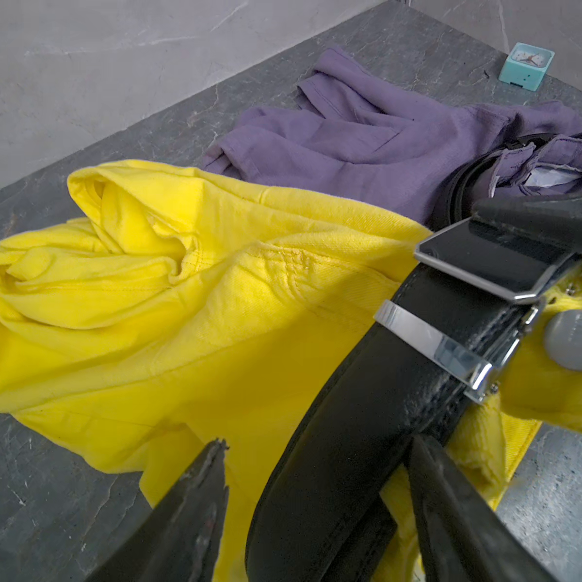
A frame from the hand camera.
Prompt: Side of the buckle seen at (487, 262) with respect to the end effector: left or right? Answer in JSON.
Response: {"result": "right"}

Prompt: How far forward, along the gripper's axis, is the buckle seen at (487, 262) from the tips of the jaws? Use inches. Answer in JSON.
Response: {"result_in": 1}

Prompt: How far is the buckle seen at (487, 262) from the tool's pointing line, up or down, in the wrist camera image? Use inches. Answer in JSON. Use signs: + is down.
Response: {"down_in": -2}

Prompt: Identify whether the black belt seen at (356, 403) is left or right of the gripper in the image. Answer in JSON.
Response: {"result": "right"}

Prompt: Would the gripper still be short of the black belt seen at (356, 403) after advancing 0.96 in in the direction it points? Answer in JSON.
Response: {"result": false}

